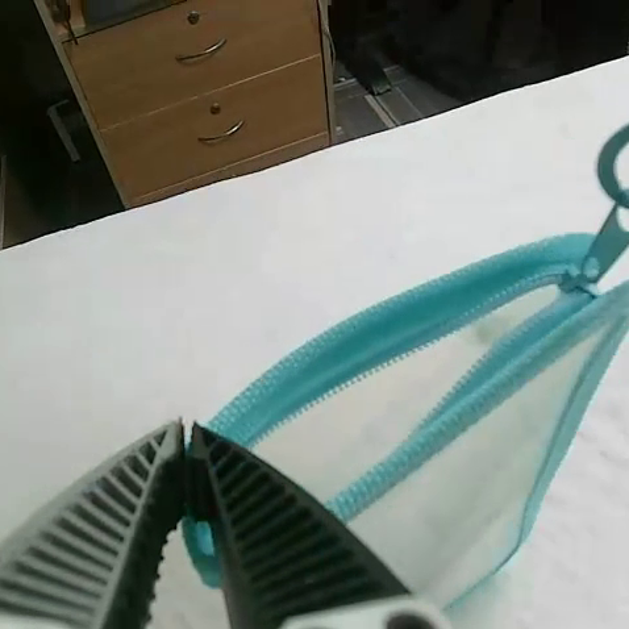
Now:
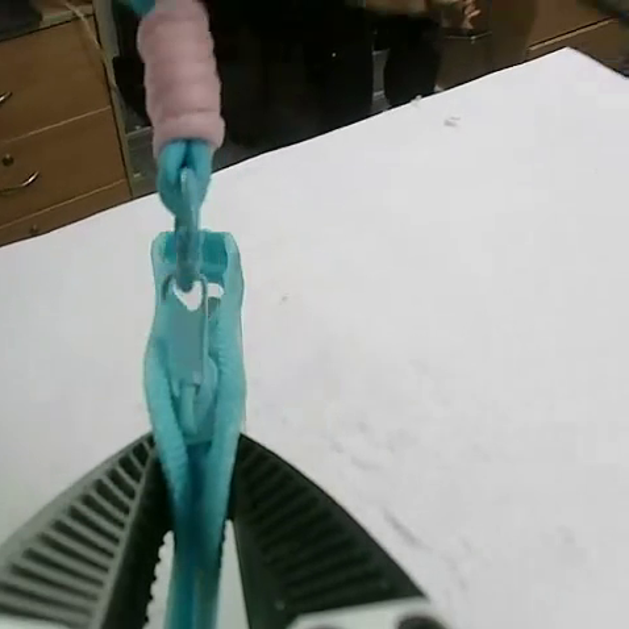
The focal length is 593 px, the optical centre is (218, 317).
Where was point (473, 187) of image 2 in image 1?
out of view
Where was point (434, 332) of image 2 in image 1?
out of view
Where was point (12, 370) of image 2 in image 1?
[204, 312]
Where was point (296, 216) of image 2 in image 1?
[533, 171]
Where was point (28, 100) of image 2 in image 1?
[240, 47]
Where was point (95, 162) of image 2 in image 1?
[299, 112]
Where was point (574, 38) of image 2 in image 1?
out of view
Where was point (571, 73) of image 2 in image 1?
out of view
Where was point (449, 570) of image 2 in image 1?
out of view
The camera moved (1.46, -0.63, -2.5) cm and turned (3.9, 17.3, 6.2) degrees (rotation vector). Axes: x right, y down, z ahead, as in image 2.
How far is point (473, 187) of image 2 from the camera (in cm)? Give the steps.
Same point in image 1: out of view, so can't triangulate
Depth ~ 66.9 cm
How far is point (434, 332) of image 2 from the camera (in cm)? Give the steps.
Same point in image 1: out of view, so can't triangulate
Depth ~ 52.7 cm
